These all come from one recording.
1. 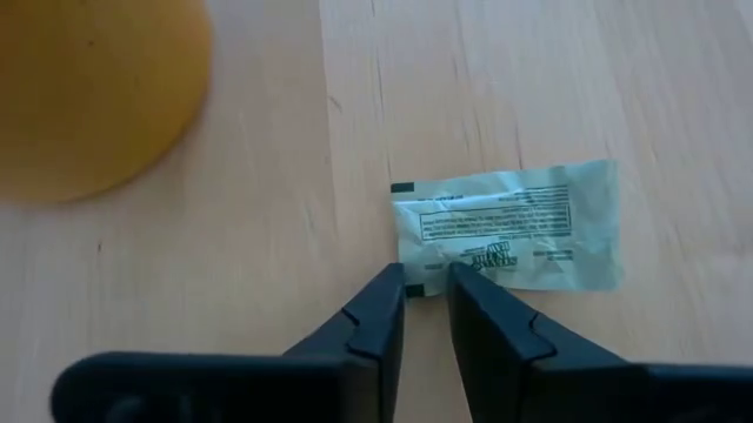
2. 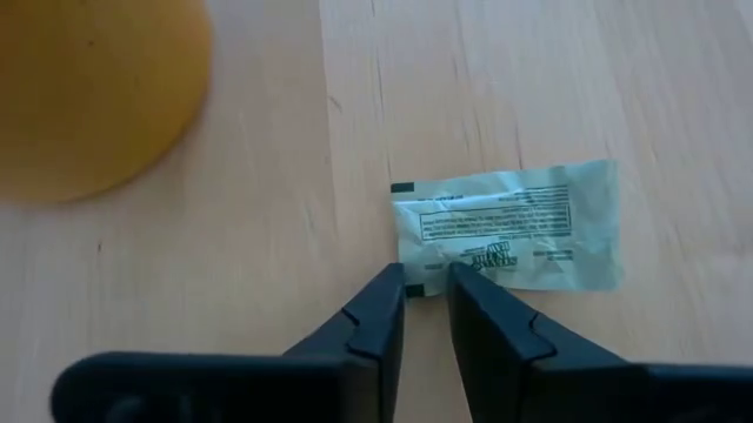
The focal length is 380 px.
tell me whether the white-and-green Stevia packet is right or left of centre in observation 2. Right.
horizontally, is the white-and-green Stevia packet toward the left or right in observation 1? Right.
